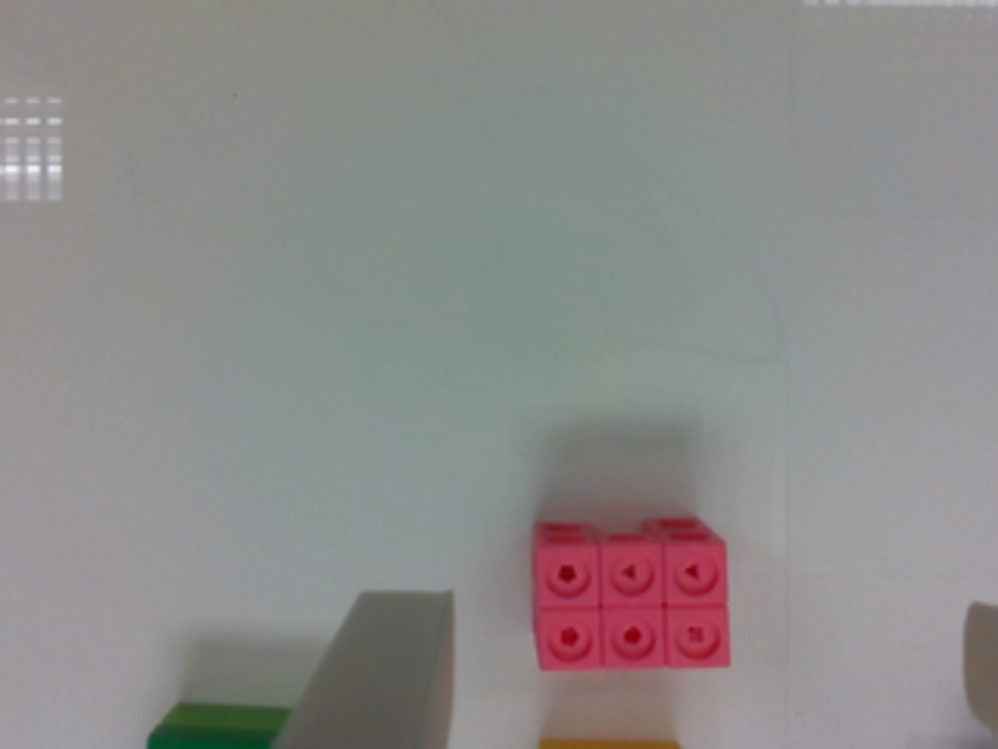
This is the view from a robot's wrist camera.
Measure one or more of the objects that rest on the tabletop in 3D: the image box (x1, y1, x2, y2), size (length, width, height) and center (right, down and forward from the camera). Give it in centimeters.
- pink toy block: [533, 524, 599, 609], [2.2, 2.0, 3.8], [2.1, 6.1, 31.4] cm
- pink toy block: [642, 518, 727, 605], [2.2, 2.0, 3.8], [5.9, 5.9, 31.5] cm

